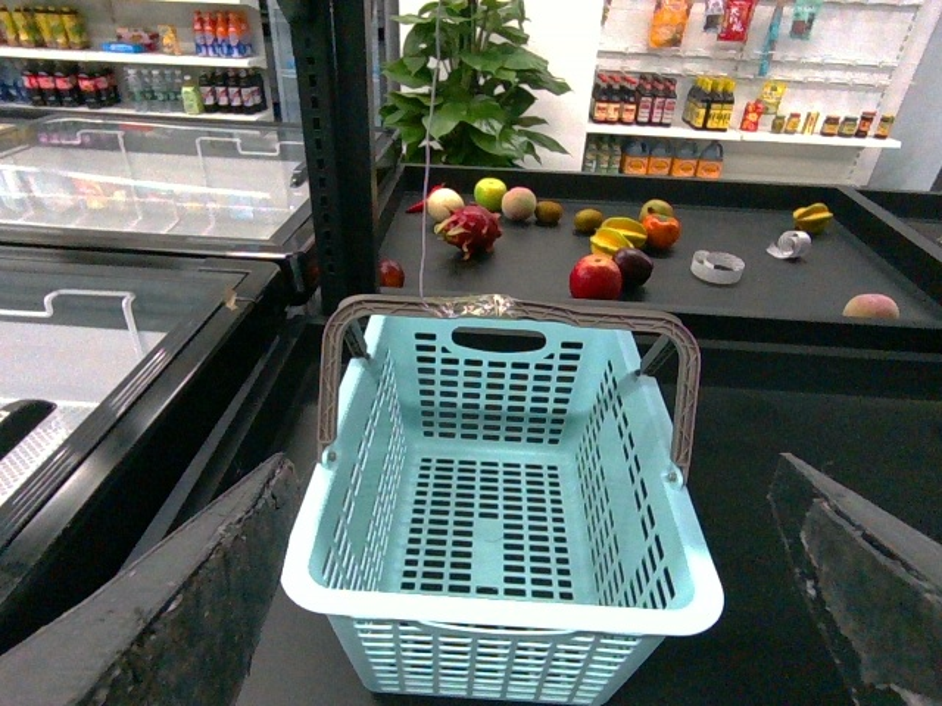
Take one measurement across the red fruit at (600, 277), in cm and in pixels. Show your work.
True size ≈ 9.5 cm
Edges: (570, 277), (621, 277)
Size in the image = 621 − 570 = 51 px
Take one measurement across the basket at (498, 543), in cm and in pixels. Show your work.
True size ≈ 28.6 cm
Edges: (310, 487), (694, 510)
Size in the image = √((694 − 310)² + (510 − 487)²) = 385 px
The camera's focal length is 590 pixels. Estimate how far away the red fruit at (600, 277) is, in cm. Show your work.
Depth = focal length × true size / size in the image = 590 × 9.5 / 51 = 109.9 cm
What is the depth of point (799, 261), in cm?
136.3
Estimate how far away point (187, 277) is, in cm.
84.7
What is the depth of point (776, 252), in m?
1.371
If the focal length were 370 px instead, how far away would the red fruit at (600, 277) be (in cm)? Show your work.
Depth = focal length × true size / size in the image = 370 × 9.5 / 51 = 68.9 cm
